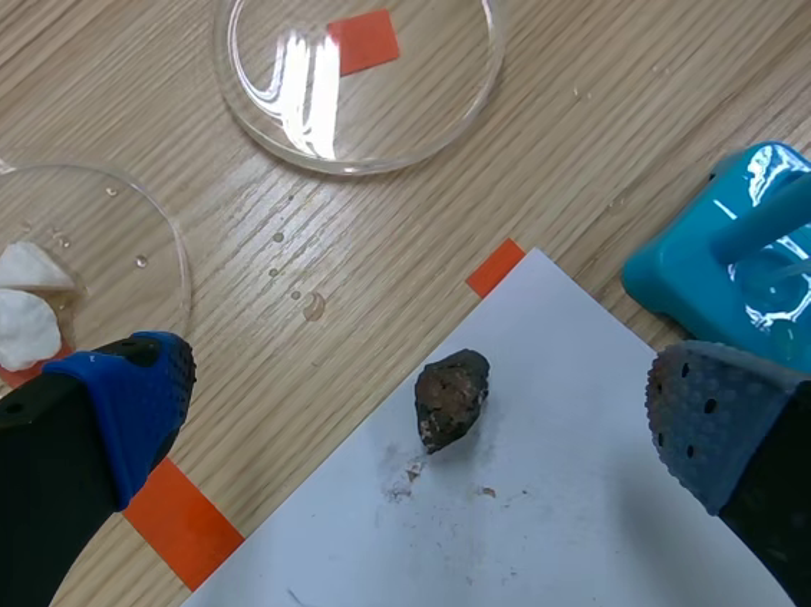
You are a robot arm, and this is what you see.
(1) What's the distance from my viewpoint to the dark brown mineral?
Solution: 5.5 inches.
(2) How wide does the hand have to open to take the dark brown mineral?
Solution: 0.7 inches.
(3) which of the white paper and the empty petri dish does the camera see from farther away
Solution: The empty petri dish.
